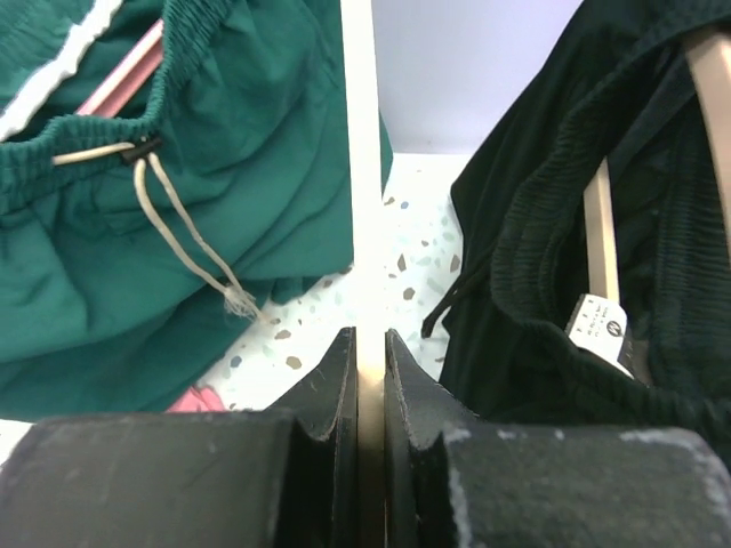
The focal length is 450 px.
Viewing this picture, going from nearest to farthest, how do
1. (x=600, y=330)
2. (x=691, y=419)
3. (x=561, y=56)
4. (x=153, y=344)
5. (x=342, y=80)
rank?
(x=691, y=419) < (x=600, y=330) < (x=561, y=56) < (x=153, y=344) < (x=342, y=80)

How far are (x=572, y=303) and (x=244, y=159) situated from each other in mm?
291

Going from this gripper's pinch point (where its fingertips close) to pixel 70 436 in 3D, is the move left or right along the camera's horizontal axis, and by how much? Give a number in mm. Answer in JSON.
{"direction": "left", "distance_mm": 22}

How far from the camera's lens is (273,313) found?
0.58 m

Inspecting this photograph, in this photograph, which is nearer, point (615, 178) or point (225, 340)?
point (615, 178)

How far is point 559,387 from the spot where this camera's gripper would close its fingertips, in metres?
0.14

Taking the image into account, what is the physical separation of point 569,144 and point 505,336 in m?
0.17

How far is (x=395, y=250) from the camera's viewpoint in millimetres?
631

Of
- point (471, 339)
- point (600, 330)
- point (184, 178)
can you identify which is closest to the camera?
point (600, 330)

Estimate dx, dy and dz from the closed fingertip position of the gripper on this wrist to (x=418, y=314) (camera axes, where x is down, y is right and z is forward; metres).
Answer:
(0.027, 0.060, 0.450)

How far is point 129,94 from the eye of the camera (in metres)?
0.27

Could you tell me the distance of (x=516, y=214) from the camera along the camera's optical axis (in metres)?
0.27

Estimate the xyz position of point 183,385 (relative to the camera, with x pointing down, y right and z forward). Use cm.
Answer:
(11.7, -21.4, 49.9)

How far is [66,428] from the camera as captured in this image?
0.03 metres

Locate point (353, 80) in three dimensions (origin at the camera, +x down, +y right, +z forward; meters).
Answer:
(-0.050, -0.005, 0.112)

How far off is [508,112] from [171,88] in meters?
0.34

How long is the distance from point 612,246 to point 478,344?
5.68 inches

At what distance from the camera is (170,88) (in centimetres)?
25.3

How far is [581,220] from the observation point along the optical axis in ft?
0.93

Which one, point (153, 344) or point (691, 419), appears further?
point (153, 344)

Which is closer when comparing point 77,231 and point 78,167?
point 78,167

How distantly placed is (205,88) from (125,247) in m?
0.12

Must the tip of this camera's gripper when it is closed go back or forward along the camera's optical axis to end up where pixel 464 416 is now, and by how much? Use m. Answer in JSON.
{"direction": "back", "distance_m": 0.072}

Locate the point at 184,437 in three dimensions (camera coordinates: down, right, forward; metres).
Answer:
(0.012, -0.014, 0.034)

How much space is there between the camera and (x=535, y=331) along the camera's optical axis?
21.7 cm

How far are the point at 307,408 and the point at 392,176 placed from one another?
2.042ft

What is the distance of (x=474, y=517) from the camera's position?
0.03 meters
